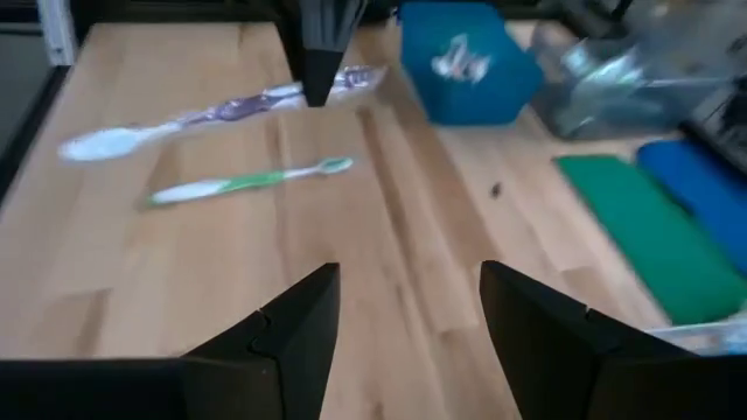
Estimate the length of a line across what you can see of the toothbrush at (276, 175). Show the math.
Physical size ≈ 19.0 cm
Edge pixels: (149, 198), (353, 162)
Size in pixels = √((353 − 149)² + (198 − 162)²) = 207 px
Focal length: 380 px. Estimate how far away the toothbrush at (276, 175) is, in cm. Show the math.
Depth = focal length × physical size ÷ size in pixels = 380 × 19.0 ÷ 207 = 34.9 cm
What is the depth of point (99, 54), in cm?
46.9
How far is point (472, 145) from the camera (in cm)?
42.4
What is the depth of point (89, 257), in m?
0.290
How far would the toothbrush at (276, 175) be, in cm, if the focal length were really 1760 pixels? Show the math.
Depth = focal length × physical size ÷ size in pixels = 1760 × 19.0 ÷ 207 = 161.5 cm
